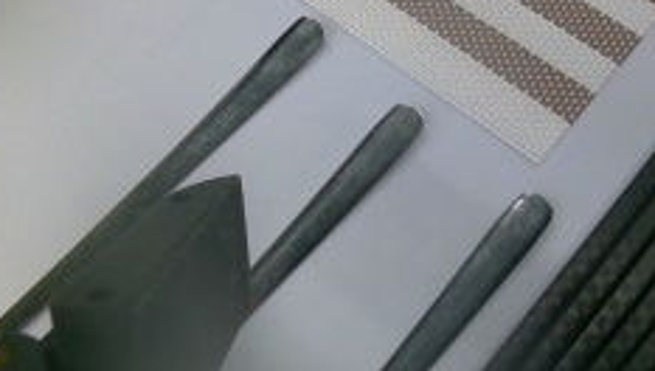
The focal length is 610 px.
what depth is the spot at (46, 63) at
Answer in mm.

186 mm from the camera.

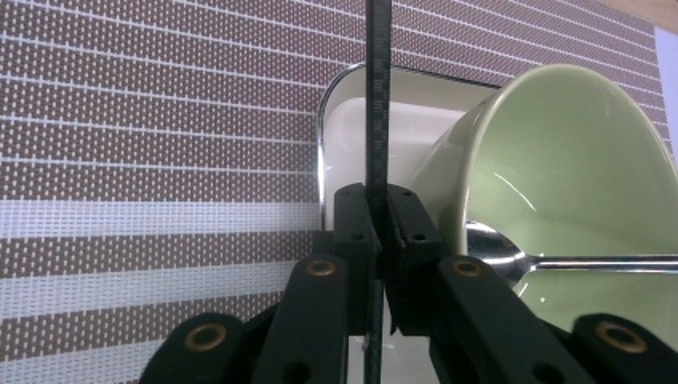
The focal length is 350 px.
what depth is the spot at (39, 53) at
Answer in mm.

108 mm from the camera.

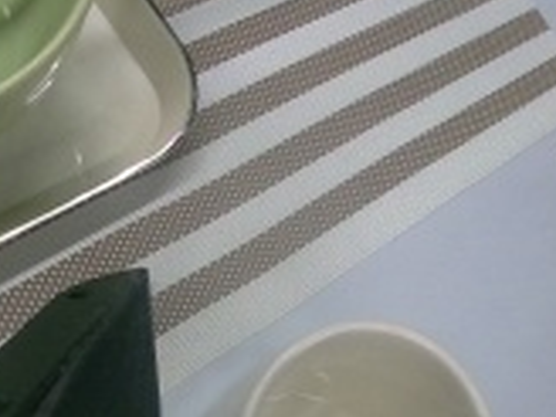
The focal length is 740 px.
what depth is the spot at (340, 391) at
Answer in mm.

209 mm from the camera.

